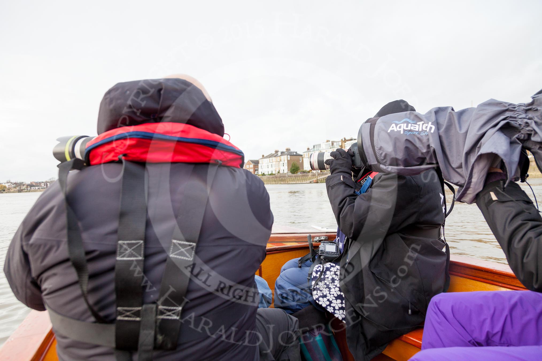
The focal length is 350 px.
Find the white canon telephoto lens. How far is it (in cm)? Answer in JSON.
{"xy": [71, 147], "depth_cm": 90.1}
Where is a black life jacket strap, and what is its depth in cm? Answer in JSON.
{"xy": [109, 329], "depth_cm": 72.6}
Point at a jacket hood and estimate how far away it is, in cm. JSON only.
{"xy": [157, 105], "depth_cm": 78.3}
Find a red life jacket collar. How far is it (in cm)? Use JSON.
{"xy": [162, 146], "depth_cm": 75.4}
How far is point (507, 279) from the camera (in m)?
1.522
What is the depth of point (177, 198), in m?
0.753
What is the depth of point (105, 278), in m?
0.715
